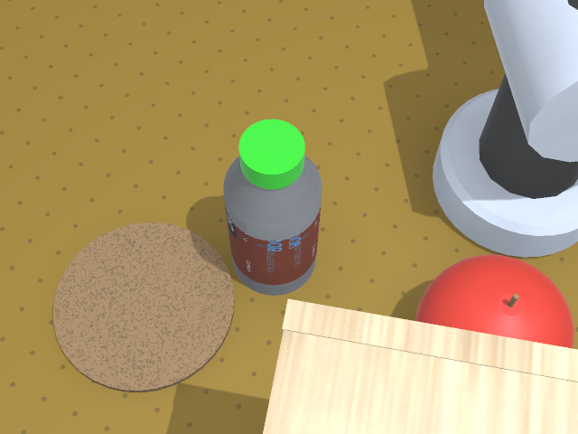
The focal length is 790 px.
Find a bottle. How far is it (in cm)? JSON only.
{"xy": [273, 209], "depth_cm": 37.3}
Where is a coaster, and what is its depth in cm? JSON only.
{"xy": [144, 306], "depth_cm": 44.2}
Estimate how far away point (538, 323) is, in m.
0.369
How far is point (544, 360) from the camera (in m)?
0.248
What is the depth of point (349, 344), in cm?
25.1
